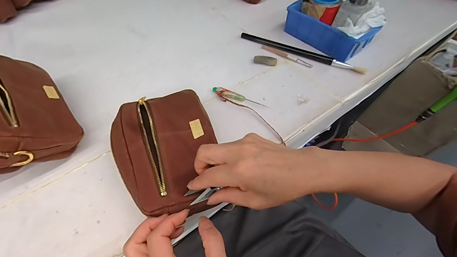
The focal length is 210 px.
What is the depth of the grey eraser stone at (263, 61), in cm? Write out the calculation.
Opposite edges: (253, 58), (277, 62)
Physical span across the view ≈ 5.5 cm
Span in the image = sqrt((277 - 253)^2 + (62 - 58)^2) = 24 px
Depth = focal length * physical span / span in the image = 210 * 5.5 / 24 = 48.1 cm
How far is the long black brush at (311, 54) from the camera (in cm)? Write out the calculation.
Opposite edges: (240, 35), (366, 71)
Physical span across the view ≈ 30.8 cm
Span in the image = sqrt((366 - 240)^2 + (71 - 35)^2) = 131 px
Depth = focal length * physical span / span in the image = 210 * 30.8 / 131 = 49.4 cm
